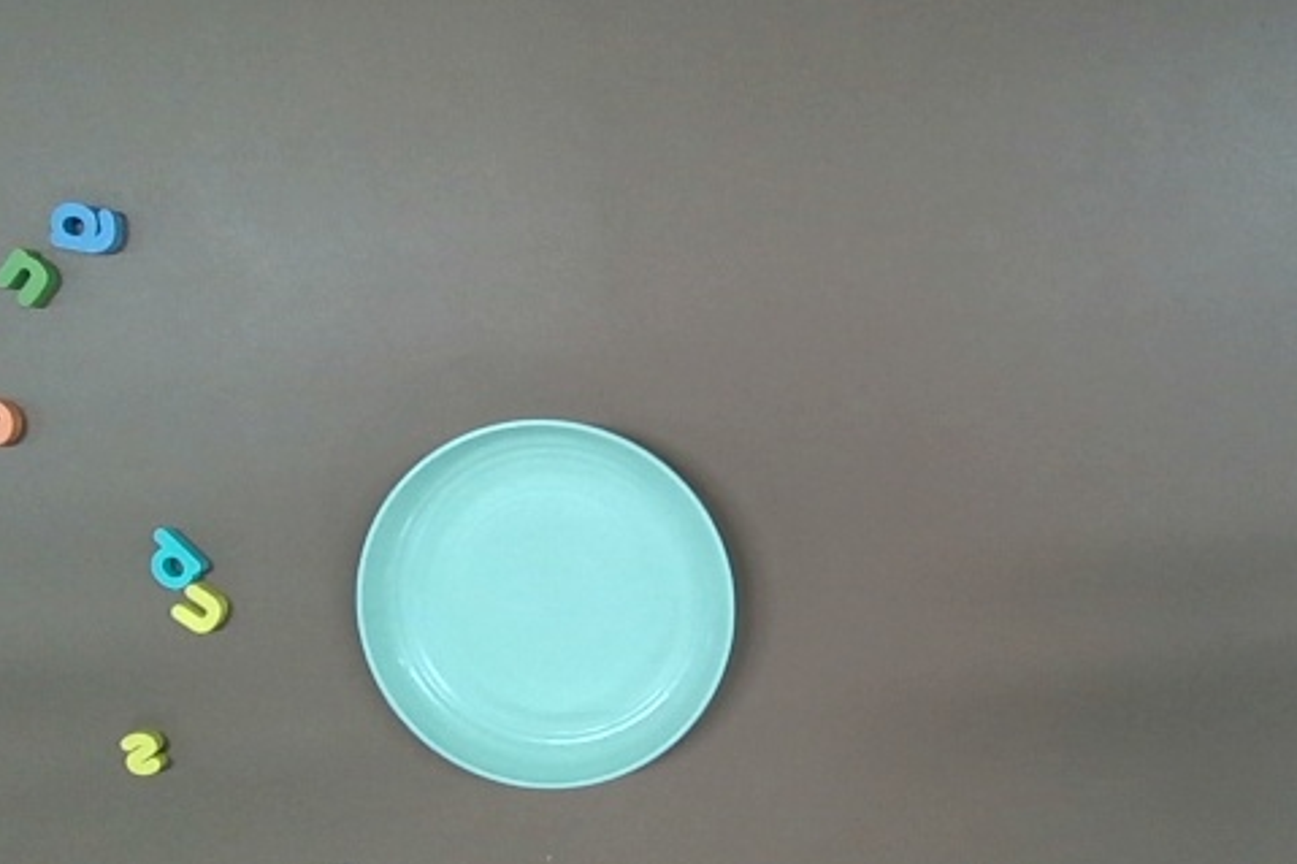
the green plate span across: 200mm.
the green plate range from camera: 569mm.
